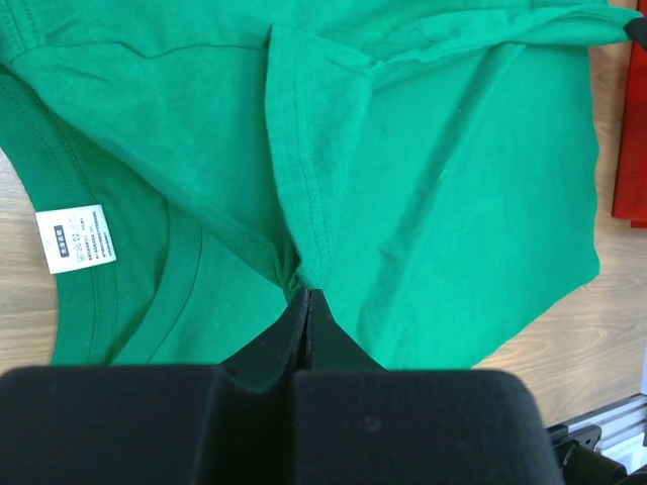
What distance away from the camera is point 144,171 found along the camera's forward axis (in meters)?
0.20

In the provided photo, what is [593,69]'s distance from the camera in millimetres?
491

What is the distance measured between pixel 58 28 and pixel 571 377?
648 millimetres

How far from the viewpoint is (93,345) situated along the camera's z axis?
0.685 ft

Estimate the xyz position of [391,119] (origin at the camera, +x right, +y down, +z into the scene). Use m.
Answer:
(0.052, -0.101, 0.311)

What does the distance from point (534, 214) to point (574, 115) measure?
14.0 centimetres

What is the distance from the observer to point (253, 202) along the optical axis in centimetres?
23.1

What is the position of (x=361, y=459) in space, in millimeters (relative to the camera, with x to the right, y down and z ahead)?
(3, 16, 29)

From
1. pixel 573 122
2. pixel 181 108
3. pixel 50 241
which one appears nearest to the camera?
pixel 50 241

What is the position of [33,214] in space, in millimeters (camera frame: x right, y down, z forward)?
(-144, -16, 192)

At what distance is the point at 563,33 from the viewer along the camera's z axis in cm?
40.1

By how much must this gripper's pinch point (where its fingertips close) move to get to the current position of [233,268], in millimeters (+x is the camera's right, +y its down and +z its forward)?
(-52, -6, 98)

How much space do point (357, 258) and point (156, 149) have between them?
16.2 cm

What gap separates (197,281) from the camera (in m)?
0.23

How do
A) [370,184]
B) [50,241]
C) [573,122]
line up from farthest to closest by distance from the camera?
[573,122] > [370,184] > [50,241]

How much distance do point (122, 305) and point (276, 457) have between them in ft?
0.61

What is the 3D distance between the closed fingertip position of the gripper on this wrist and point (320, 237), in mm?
71

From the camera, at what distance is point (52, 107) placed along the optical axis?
7.15 inches

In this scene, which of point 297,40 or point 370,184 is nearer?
point 297,40

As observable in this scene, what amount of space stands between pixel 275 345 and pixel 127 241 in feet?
0.52

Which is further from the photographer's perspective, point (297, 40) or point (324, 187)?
point (297, 40)

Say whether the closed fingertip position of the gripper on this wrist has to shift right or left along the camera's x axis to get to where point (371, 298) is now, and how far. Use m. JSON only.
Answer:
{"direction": "right", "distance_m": 0.043}

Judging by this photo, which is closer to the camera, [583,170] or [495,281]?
[495,281]

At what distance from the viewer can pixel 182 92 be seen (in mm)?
220

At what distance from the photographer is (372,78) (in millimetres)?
283

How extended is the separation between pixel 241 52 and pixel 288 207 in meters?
0.10

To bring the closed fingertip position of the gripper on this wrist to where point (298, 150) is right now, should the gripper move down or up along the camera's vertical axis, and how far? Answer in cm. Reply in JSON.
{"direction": "up", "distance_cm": 7.5}
